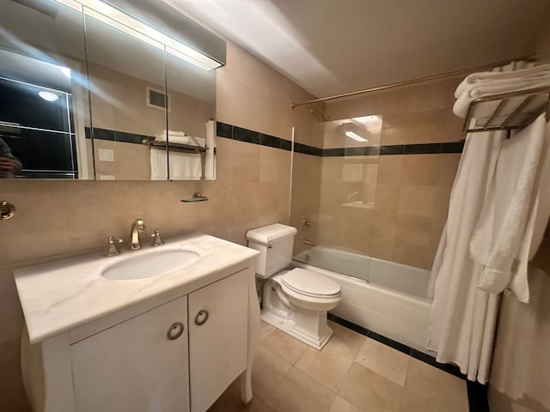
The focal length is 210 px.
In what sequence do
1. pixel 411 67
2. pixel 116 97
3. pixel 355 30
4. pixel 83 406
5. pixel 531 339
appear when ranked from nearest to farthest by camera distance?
pixel 83 406 → pixel 531 339 → pixel 116 97 → pixel 355 30 → pixel 411 67

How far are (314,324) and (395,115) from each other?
7.02 feet

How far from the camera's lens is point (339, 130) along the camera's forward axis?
2410 mm

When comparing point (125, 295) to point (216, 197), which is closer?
point (125, 295)

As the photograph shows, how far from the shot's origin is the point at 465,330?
110 centimetres

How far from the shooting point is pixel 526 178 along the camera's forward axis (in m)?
0.71

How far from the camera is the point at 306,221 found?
2.49 meters

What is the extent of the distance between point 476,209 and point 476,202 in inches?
1.3

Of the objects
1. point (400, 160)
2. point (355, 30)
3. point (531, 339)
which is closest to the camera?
point (531, 339)

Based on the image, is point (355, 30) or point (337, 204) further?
point (337, 204)

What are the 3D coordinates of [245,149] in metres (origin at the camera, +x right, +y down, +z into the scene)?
(-0.23, -0.44, 1.68)

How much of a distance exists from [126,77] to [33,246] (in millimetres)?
857

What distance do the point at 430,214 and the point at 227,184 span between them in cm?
194

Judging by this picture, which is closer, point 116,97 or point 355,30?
point 116,97

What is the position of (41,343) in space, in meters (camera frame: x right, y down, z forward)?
(-0.57, 0.34, 0.53)

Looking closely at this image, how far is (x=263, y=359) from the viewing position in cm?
149

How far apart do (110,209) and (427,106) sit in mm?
2654

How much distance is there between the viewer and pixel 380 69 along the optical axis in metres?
1.79

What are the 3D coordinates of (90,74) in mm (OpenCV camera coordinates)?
(-808, -578, 938)

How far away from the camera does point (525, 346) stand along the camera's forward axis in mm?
828

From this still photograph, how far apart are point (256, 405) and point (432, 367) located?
47.4 inches

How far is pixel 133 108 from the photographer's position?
1.09m

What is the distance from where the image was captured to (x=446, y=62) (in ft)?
5.45
